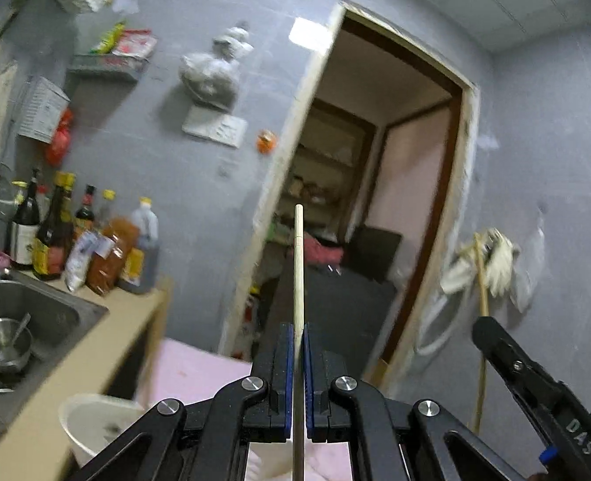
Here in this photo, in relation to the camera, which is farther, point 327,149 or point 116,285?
point 327,149

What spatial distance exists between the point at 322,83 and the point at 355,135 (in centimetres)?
54.0

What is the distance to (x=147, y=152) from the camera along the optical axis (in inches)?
26.50

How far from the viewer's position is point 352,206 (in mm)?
2131

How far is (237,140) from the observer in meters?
0.733

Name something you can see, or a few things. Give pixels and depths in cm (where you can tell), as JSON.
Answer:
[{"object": "white plastic utensil holder", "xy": [90, 422], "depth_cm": 13.0}, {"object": "pale wooden chopstick", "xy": [297, 272]}, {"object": "pink-clothed worktop", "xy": [201, 371], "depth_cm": 41.0}]

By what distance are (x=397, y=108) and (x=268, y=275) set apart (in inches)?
67.56

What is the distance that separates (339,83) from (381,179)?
35.84 inches

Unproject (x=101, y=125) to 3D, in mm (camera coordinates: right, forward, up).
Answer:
(-594, 620, 368)

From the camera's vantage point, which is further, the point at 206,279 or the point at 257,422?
the point at 206,279

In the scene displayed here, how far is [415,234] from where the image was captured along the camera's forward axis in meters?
1.364

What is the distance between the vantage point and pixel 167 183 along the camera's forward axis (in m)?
0.701

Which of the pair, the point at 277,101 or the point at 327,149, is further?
the point at 327,149

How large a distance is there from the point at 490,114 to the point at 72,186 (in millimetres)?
1698

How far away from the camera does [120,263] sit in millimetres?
581

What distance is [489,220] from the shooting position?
35.46 inches

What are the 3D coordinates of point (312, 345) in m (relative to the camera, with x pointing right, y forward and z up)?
(0.007, 0.100, -0.041)

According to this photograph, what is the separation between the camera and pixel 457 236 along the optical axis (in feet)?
3.160
